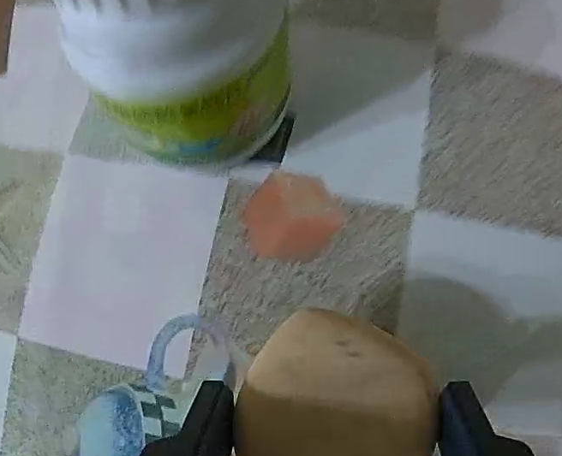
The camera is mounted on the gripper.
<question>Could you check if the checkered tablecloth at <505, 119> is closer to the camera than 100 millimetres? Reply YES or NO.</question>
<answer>NO.</answer>
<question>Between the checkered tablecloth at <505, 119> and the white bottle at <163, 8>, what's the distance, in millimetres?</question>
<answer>Close to 131 millimetres.</answer>
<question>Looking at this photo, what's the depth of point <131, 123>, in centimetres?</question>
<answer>Roughly 13.5 centimetres.</answer>
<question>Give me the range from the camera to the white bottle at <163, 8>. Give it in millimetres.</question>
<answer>It's 95 millimetres away.</answer>
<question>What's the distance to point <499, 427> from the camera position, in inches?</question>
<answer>Roughly 5.8 inches.</answer>
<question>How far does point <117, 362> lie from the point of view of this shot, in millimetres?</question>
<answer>Around 159 millimetres.</answer>
